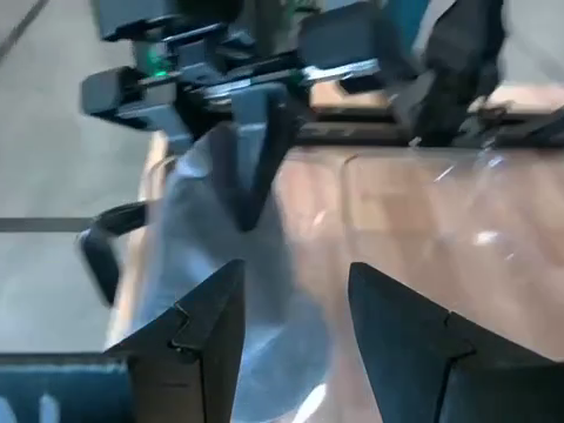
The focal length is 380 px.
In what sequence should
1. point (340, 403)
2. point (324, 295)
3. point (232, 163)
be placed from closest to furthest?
point (232, 163) < point (340, 403) < point (324, 295)

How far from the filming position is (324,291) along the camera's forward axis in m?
0.384

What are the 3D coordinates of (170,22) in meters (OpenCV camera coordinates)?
(-0.054, -0.091, 0.183)

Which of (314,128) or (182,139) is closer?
(182,139)

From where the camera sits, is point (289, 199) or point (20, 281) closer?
point (289, 199)

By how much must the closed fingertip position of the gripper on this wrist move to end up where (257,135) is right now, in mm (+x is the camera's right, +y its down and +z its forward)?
(-20, -60, 93)

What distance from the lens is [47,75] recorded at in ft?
6.876

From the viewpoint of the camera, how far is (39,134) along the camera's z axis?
176.8cm

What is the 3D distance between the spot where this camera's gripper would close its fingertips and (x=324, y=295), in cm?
28.2

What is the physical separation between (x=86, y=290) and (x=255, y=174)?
1292mm

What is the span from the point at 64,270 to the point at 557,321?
1.409 meters

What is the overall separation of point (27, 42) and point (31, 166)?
1.215 m

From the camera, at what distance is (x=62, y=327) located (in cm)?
118.9

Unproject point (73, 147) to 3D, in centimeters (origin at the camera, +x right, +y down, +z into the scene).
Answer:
(-96.6, -29.6, 172.7)

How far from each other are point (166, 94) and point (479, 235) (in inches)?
15.45

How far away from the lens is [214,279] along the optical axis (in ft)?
0.297

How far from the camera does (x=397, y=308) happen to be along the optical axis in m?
0.076

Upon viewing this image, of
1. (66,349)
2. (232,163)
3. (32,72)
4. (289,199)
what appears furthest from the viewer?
(32,72)

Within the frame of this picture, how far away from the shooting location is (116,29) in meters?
0.175

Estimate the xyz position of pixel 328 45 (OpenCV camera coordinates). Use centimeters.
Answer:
(2.1, -7.6, 17.5)

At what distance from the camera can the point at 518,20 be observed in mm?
3072

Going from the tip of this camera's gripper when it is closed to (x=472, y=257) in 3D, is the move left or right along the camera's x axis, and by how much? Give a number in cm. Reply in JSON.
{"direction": "right", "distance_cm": 20.6}

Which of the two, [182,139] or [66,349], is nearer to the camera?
[182,139]

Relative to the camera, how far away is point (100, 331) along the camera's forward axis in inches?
46.85

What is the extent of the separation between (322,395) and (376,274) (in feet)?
0.859

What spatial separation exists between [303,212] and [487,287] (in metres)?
0.212

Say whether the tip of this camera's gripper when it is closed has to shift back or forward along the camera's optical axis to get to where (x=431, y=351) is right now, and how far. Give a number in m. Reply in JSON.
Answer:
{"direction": "back", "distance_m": 0.046}
